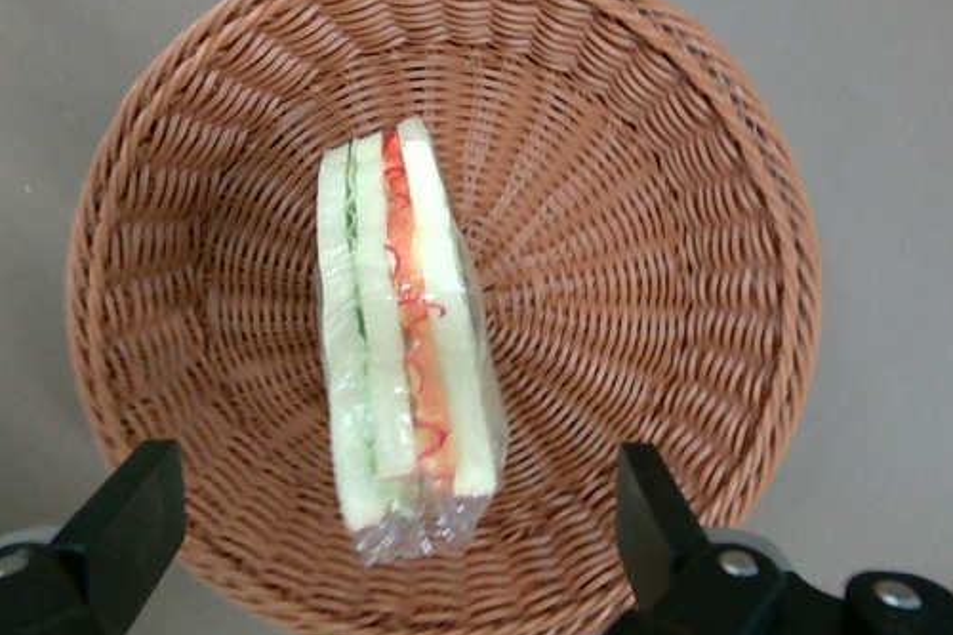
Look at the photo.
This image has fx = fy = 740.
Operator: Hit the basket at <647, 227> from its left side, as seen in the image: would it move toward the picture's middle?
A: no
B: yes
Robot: A
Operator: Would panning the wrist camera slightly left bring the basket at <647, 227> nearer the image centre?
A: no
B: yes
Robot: A
